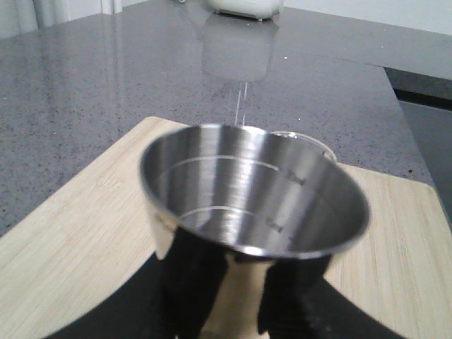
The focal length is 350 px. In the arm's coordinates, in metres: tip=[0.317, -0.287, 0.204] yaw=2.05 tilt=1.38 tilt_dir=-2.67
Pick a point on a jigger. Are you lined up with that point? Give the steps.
Jigger: at (254, 191)
Spot straight below the gripper: (225, 254)
Gap right in the image ≈ 0.006 m
Gap up in the image ≈ -0.001 m
Image right, in the arm's axes = (cos(yaw), sin(yaw)) = (cos(2.05), sin(2.05)) = (-0.461, 0.887)
Image up, in the arm's axes = (-sin(yaw), cos(yaw)) = (-0.887, -0.461)
Move = gap right * image right + gap up * image up = 0.006 * (-0.461, 0.887) + (-0.001) * (-0.887, -0.461) = (-0.002, 0.006) m
Target = tip + move = (0.317, -0.287) + (-0.002, 0.006) = (0.315, -0.281) m
Length of the move = sqrt((-0.002)^2 + 0.006^2) = 0.006 m
Lined up (within 0.02 m)? 0.006 < 0.02, so yes
